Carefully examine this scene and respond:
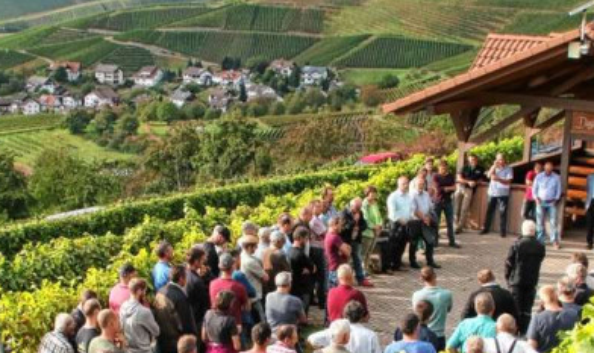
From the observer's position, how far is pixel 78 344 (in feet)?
29.2

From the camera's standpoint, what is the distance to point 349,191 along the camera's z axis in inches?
674

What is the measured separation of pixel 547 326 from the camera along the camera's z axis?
27.3 ft

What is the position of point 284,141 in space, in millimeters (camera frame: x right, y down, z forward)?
(-854, -2155, 64955)

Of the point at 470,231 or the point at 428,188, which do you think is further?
the point at 470,231

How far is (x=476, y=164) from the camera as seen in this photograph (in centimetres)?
1982

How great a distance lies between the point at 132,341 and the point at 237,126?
5728cm

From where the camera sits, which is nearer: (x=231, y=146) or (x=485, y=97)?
(x=485, y=97)

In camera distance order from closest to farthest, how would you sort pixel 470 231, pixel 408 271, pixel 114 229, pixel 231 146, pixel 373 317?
1. pixel 373 317
2. pixel 408 271
3. pixel 470 231
4. pixel 114 229
5. pixel 231 146

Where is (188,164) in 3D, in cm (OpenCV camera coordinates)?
(-728, -80, 6852)

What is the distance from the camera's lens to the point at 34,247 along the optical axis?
15169 mm

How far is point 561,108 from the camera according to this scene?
699 inches

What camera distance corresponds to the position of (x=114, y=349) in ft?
25.6

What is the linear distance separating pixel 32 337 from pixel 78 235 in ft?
63.5

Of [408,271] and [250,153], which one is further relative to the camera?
[250,153]

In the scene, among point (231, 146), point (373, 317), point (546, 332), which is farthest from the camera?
point (231, 146)

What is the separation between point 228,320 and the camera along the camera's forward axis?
894 centimetres

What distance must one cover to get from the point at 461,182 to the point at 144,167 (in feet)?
178

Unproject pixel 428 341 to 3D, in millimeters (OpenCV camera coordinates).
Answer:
(1090, 1381, 8563)

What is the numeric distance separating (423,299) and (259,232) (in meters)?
3.61

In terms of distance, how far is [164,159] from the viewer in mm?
68991

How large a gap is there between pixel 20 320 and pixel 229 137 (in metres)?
55.0

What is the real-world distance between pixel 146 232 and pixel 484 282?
9792 millimetres
